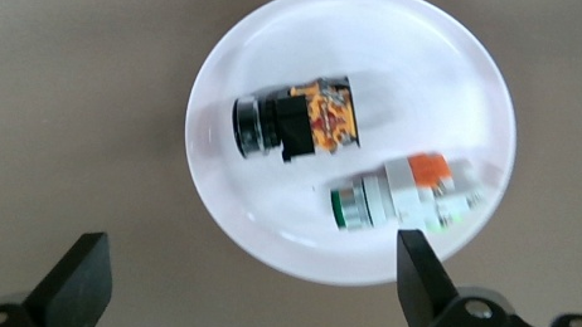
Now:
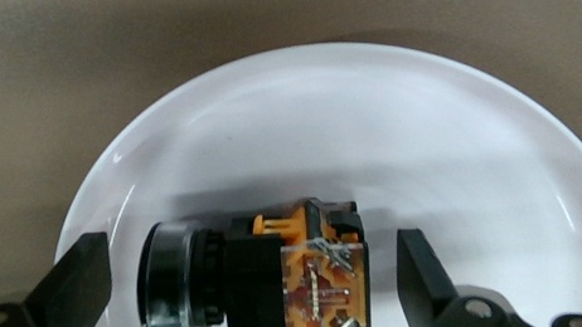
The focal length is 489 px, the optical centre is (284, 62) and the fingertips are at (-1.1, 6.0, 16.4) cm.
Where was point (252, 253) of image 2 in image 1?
[291, 104]
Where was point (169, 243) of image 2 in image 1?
[246, 106]
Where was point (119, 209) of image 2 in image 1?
[215, 95]
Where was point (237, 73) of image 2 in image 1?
[272, 9]
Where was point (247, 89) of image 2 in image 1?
[280, 18]
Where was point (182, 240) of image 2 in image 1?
[253, 105]
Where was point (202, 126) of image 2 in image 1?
[255, 43]
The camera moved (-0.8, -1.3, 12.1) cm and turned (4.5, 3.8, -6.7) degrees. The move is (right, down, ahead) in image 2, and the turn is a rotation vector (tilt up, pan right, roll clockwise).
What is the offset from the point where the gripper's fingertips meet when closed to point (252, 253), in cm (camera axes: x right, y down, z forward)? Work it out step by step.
Same point in image 1: (291, 104)
Lens distortion: small
With the camera's turn undone = (291, 104) rotated by (-4.5, -3.8, 6.7) degrees = (251, 142)
Disparity in y = 142 - 253 = -111 px
Pixels from centre = 142 - 62 = 80 px
Depth = (focal length * move down - pixels from centre * move ahead) / disparity = (489 * (-1.3) - 80 * 12.1) / (-111) = (-635.7 - 968) / (-111) = -1603.7 / (-111) = 14.4 cm
Right of the camera = (x - centre x) * depth / focal length = (252 - 284) * 14.4 / 489 = -0.9 cm
Down from the camera = (y - centre y) * depth / focal length = (253 - 62) * 14.4 / 489 = 5.6 cm
From the fingertips = (right, down, depth) - fingertips = (-0.9, 5.6, 14.4) - (-1.1, 6.0, 16.4) = (0.2, -0.4, -2.0) cm
Would the fingertips close on that exact spot? yes
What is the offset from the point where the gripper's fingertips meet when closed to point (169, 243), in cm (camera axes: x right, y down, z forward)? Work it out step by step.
Same point in image 1: (246, 106)
Lens distortion: small
With the camera's turn undone = (246, 106) rotated by (-4.5, -3.8, 6.7) degrees = (205, 139)
Disparity in y = 139 - 243 = -104 px
Pixels from centre = 139 - 62 = 77 px
Depth = (focal length * move down - pixels from centre * move ahead) / disparity = (489 * (-1.3) - 77 * 12.1) / (-104) = (-635.7 - 931.7) / (-104) = -1567.4 / (-104) = 15.1 cm
Right of the camera = (x - centre x) * depth / focal length = (169 - 284) * 15.1 / 489 = -3.6 cm
Down from the camera = (y - centre y) * depth / focal length = (243 - 62) * 15.1 / 489 = 5.6 cm
From the fingertips = (right, down, depth) - fingertips = (-3.6, 5.6, 15.1) - (-1.1, 6.0, 16.4) = (-2.5, -0.4, -1.3) cm
Would the fingertips close on that exact spot? maybe
